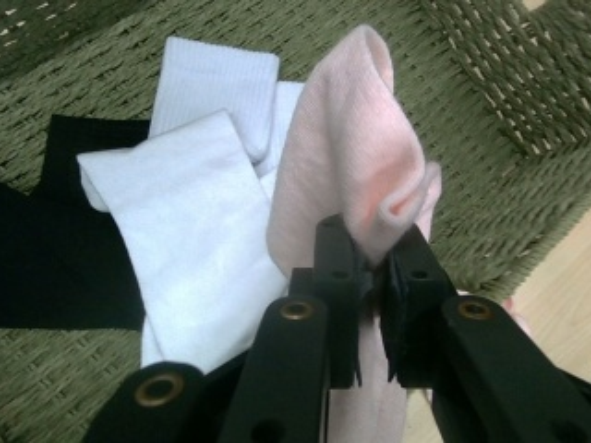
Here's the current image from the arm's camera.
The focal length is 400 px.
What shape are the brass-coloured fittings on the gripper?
They are round.
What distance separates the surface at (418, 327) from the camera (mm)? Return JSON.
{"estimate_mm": 78}
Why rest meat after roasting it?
Resting lets the meat keep more of its juices when it is cut.
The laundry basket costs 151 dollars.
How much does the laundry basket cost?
151 dollars.
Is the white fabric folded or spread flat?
The white fabric is folded.
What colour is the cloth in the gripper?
The cloth in the gripper is pale pink.
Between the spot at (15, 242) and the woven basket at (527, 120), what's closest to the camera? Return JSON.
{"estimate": "spot at (15, 242)"}
